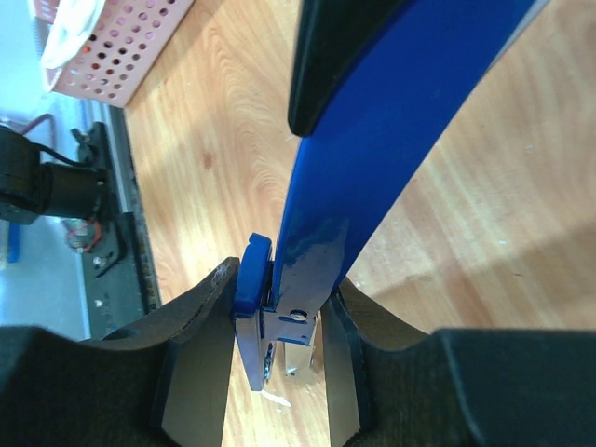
- Is pixel (x=144, y=272) farther from the camera than pixel (x=285, y=120)?
- Yes
- Quick check: how far is pixel (x=307, y=401) from pixel (x=144, y=272)?
- Estimated: 23.9 cm.
- depth of pixel (x=458, y=269)
- 19.5 cm from the camera.
- Next: pixel (x=307, y=401) or pixel (x=486, y=304), which is closer to the camera?
- The closer one is pixel (x=486, y=304).
- Depth of pixel (x=569, y=353) from the viewer?
- Around 3.3 cm.
